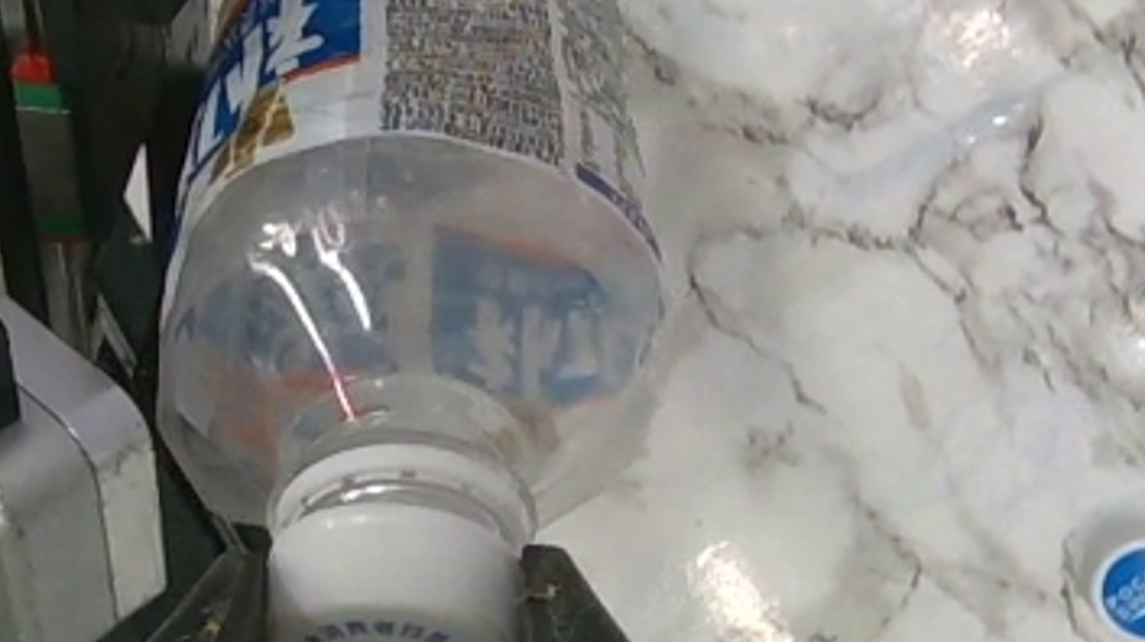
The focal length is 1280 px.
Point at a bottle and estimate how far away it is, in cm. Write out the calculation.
Position in the image: (413, 293)
Edge pixels: (168, 268), (653, 337)
Size in pixels = √((653 − 168)² + (337 − 268)²) = 490 px
Real size ≈ 6.6 cm
Distance = focal length × real size / size in pixels = 1280 × 6.6 / 490 = 17.2 cm
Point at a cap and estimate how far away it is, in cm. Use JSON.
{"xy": [397, 575], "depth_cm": 13.4}
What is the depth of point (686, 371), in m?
0.369
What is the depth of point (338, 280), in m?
0.158
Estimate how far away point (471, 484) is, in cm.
14.3
